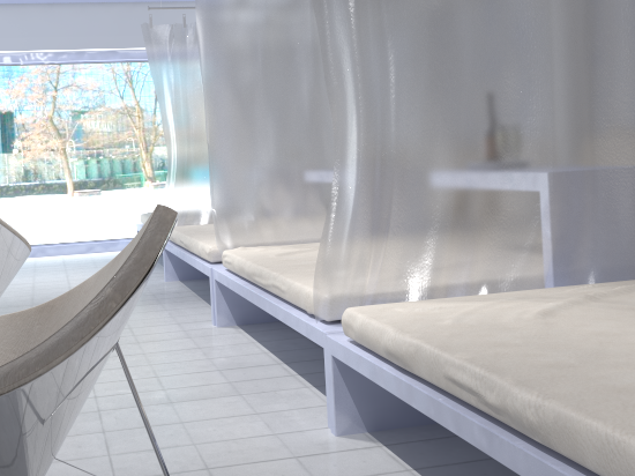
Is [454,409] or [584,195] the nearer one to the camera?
[454,409]

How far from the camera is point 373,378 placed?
2710 millimetres

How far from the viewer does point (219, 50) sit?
5.20m

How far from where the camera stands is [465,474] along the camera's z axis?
2.70 meters

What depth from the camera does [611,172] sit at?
3416 millimetres

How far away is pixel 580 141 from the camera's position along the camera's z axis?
133 inches

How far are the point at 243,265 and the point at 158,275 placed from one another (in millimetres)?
3376

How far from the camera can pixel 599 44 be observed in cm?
338

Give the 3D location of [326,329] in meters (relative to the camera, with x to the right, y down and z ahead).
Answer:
(0.03, 0.29, 3.23)

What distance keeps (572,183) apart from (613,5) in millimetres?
616

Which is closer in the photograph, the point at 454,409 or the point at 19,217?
the point at 454,409

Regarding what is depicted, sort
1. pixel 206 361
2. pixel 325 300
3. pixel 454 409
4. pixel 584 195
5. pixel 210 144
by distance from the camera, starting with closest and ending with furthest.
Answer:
1. pixel 454 409
2. pixel 325 300
3. pixel 584 195
4. pixel 206 361
5. pixel 210 144

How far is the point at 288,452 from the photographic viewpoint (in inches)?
118

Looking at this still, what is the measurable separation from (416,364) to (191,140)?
5.25 metres

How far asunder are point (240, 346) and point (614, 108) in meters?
2.09

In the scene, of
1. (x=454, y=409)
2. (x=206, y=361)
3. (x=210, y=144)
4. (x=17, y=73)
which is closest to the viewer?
(x=454, y=409)

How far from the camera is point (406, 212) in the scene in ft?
10.6

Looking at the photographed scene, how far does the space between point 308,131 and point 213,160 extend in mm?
530

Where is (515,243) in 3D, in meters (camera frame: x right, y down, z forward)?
(0.64, 0.02, 3.31)

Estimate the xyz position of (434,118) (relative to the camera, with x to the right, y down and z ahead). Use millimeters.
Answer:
(368, -375, 3197)

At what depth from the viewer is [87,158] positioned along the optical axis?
38.4 feet

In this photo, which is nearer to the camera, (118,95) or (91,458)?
(91,458)

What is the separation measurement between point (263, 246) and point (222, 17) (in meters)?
1.19
